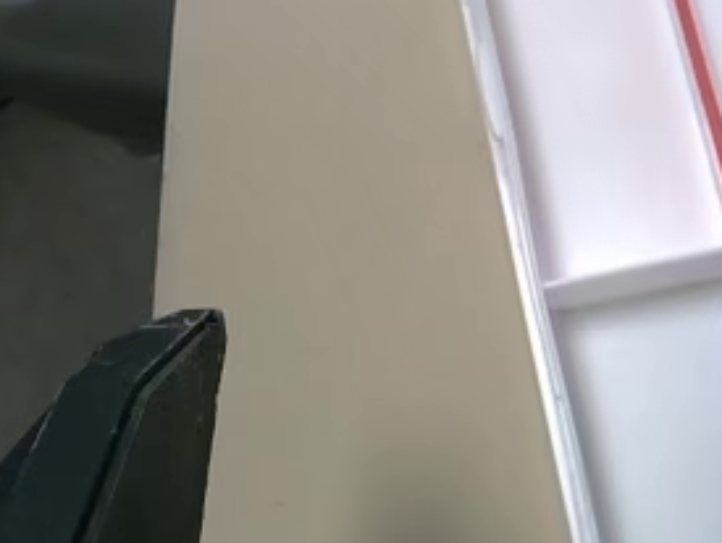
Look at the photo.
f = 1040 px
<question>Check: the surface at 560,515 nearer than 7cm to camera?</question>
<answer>No.</answer>
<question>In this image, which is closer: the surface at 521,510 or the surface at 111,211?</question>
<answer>The surface at 521,510.</answer>
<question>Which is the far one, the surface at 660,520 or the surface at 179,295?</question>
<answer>The surface at 179,295.</answer>
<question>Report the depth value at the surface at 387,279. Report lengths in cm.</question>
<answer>18.7cm.</answer>
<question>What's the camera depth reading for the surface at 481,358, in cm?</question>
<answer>18.0cm.</answer>
